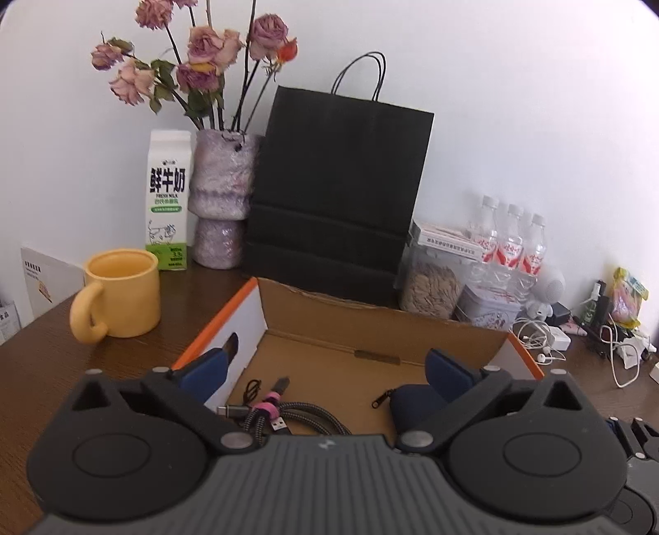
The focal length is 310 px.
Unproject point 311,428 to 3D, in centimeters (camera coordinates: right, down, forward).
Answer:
(-1.4, 13.4, 24.5)

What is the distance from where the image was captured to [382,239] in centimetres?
47.0

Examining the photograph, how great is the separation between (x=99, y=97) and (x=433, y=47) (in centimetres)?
78.9

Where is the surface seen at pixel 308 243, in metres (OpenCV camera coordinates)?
(-0.030, -0.050, 0.487)

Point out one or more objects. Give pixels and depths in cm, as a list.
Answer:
- yellow mug (121,291): 27.2 cm
- milk carton (168,201): 42.9 cm

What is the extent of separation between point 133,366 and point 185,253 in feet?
0.851

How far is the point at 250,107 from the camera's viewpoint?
50.2 cm

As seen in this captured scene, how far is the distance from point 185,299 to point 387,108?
0.409m

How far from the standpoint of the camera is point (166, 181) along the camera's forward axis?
415 mm

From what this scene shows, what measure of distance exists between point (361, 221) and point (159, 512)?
1.496 feet

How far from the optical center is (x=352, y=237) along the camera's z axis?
476mm

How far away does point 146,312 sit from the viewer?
1.003 feet

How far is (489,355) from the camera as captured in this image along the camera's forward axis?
350mm

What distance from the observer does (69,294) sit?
2.367ft

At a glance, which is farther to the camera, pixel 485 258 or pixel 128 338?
pixel 485 258

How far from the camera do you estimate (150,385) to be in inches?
3.09

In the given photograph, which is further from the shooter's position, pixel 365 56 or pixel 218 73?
pixel 365 56
